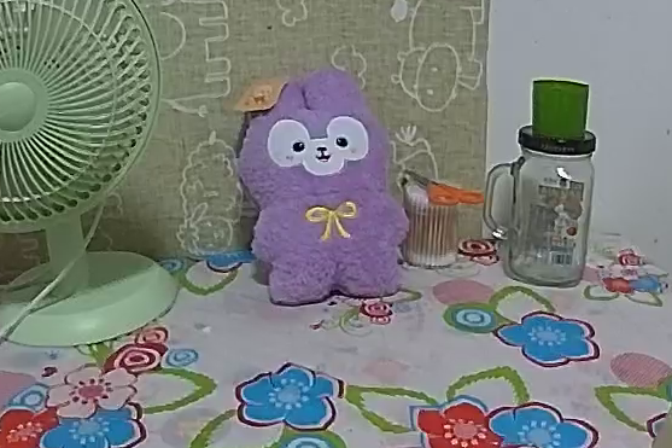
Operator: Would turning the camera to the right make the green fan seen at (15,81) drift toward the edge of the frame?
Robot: yes
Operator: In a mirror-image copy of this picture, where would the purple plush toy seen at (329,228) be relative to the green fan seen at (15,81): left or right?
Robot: left
